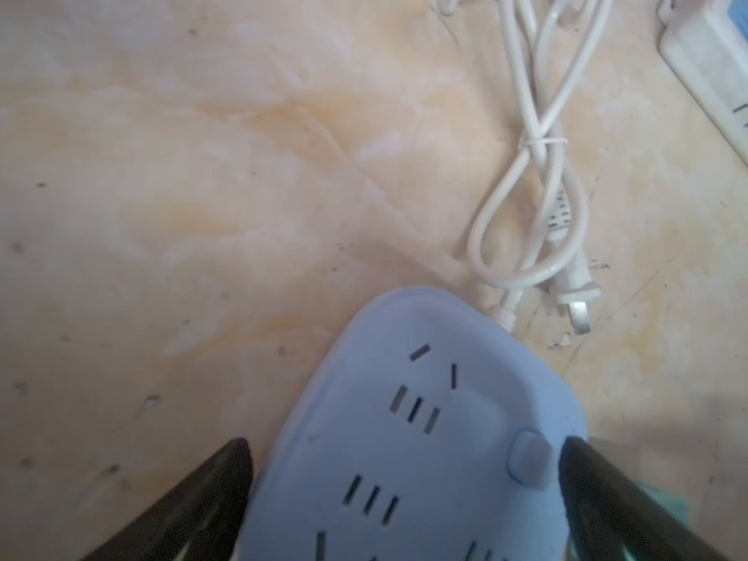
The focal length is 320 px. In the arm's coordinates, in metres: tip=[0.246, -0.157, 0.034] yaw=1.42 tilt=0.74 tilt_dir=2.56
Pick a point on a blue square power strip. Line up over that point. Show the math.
Blue square power strip: at (416, 436)
Where the gripper would land: (402, 455)
Gap right in the image ~ 0.001 m
Gap up in the image ~ 0.007 m
Image right, in the arm's axes = (cos(yaw), sin(yaw)) = (cos(1.42), sin(1.42)) = (0.150, 0.989)
Image up, in the arm's axes = (-sin(yaw), cos(yaw)) = (-0.989, 0.150)
Move = gap right * image right + gap up * image up = 0.001 * (0.150, 0.989) + 0.007 * (-0.989, 0.150) = (-0.007, 0.002) m
Target = tip + move = (0.246, -0.157) + (-0.007, 0.002) = (0.239, -0.155) m
Length of the move = sqrt((-0.007)**2 + 0.002**2) = 0.007 m
Already lined up (within 0.02 m)? 0.007 < 0.02, so yes
